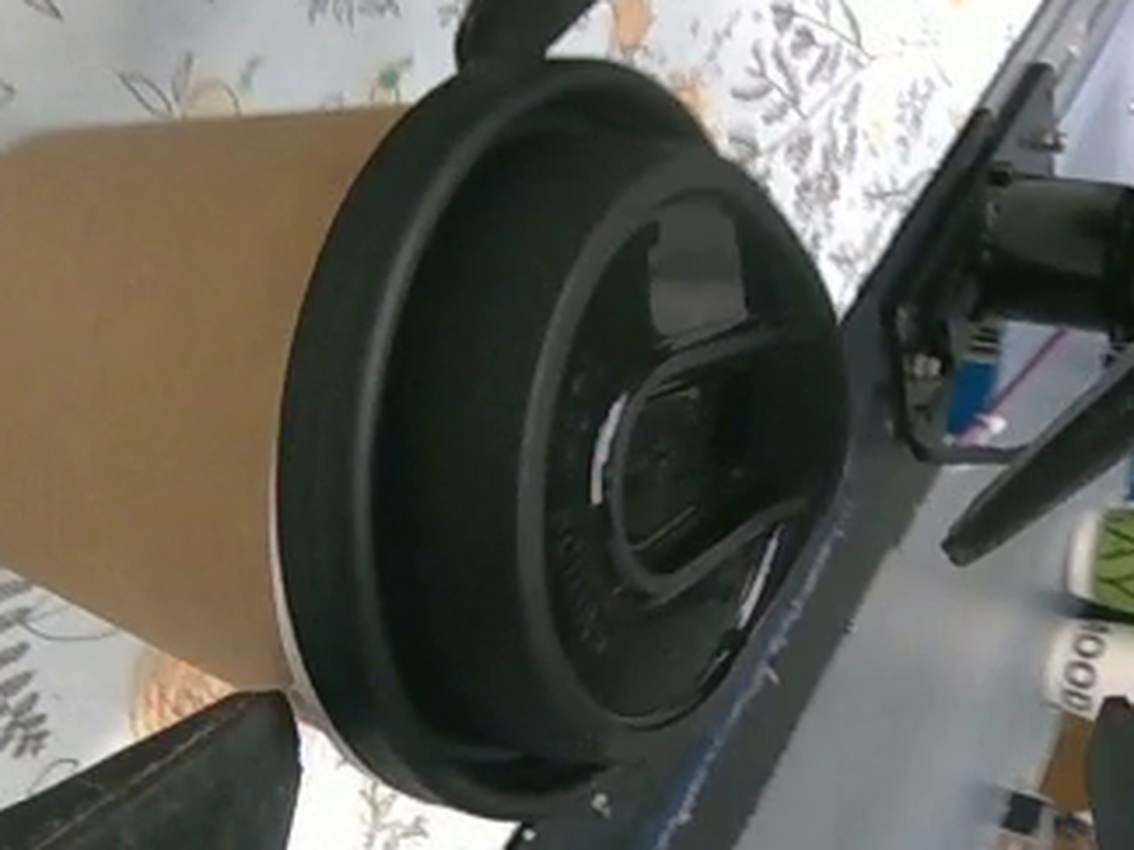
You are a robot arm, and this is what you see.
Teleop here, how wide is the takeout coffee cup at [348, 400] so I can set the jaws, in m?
About 0.075 m across.

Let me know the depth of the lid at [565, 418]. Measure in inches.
Maybe 5.3 in.

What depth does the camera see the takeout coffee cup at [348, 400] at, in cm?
About 12.5 cm from the camera.

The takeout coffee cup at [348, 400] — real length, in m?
0.113 m.

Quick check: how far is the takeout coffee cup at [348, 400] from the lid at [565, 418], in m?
~0.021 m

